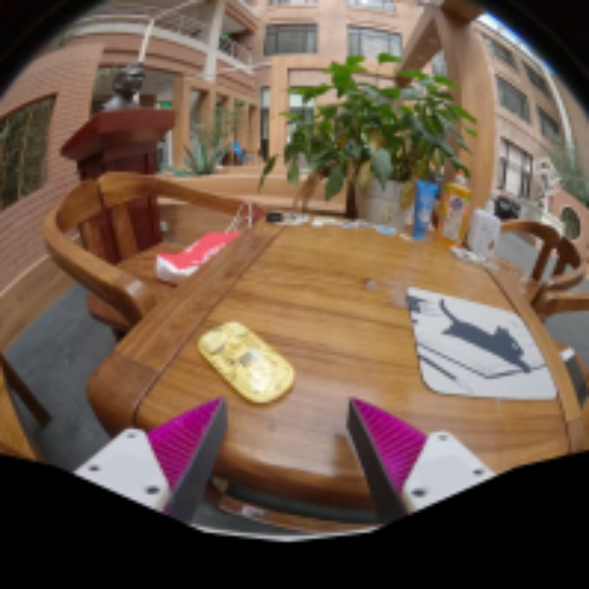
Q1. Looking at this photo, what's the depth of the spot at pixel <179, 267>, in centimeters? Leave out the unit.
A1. 64.4

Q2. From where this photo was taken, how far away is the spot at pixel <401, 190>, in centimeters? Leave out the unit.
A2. 93.2

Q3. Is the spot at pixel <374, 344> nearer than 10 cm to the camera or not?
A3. no

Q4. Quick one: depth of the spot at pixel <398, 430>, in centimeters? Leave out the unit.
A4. 10.9

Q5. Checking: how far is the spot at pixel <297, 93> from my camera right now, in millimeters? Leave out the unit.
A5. 934

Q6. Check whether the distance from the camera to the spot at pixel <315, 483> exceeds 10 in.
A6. no

